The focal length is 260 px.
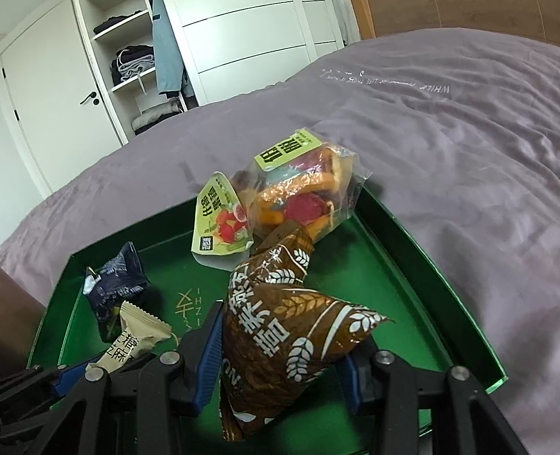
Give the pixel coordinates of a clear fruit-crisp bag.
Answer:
[300, 192]

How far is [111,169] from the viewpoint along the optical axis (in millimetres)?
564

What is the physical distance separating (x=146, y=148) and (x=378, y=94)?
566 mm

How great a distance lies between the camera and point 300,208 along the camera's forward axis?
0.520ft

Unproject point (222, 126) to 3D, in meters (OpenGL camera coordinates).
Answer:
(-0.114, 0.203, -0.494)

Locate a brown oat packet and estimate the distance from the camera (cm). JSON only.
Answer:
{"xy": [284, 330], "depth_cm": 8.5}

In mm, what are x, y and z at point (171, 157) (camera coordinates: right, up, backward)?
(-188, 124, -423)

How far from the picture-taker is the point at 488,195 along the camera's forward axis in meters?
0.155

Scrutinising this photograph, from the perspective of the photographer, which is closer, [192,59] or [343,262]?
[343,262]

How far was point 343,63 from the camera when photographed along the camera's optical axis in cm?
72.9

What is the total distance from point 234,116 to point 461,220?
0.516m

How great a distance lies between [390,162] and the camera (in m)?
0.219

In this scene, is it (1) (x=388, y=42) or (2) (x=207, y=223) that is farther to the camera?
(1) (x=388, y=42)

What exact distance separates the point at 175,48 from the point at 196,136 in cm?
102.4

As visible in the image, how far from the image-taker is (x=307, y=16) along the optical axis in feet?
3.885

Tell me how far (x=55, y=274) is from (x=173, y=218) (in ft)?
0.679

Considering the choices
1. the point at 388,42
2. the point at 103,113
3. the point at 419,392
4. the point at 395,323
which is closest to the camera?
the point at 419,392

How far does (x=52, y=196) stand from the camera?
2.498 feet

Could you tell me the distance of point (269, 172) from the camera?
0.507ft
